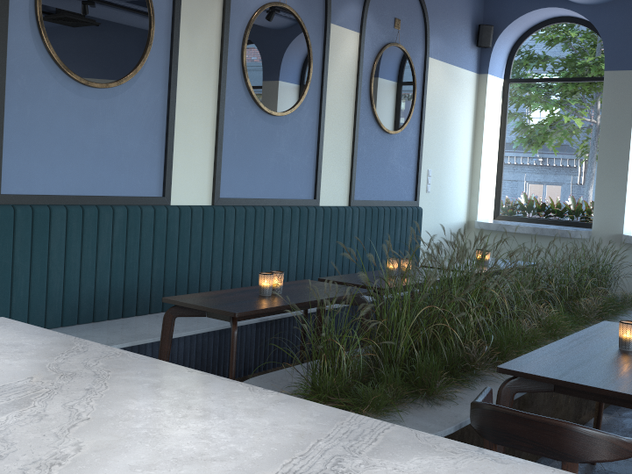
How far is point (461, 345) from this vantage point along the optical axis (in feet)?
12.9

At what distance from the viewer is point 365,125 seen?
703cm

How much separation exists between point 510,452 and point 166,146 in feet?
9.24

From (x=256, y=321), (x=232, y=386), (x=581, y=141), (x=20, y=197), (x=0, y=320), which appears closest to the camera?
(x=232, y=386)

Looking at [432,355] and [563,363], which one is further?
[432,355]

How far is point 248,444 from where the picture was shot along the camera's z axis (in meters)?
0.91

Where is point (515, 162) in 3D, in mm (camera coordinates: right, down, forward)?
(2371, -880, 9230)

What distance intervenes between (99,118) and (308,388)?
7.49 ft

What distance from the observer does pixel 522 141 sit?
9.18 meters

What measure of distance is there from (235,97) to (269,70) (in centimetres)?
43

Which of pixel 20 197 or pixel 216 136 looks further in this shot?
pixel 216 136

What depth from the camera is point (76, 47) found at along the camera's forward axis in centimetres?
441

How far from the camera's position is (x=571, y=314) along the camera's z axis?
17.4 ft

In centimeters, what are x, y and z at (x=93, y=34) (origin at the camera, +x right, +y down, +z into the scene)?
(-130, -118, 449)

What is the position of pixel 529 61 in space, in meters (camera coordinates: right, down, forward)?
(2.51, -2.06, 9.09)

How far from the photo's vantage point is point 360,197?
23.3ft

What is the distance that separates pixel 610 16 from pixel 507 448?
591 cm

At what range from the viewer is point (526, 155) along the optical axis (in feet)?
30.0

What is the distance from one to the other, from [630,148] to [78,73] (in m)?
5.85

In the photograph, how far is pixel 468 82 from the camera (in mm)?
8725

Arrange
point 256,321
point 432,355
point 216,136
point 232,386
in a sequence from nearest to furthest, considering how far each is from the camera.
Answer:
point 232,386 → point 432,355 → point 256,321 → point 216,136

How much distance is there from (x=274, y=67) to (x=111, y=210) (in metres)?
1.90

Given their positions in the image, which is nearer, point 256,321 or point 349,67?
point 256,321
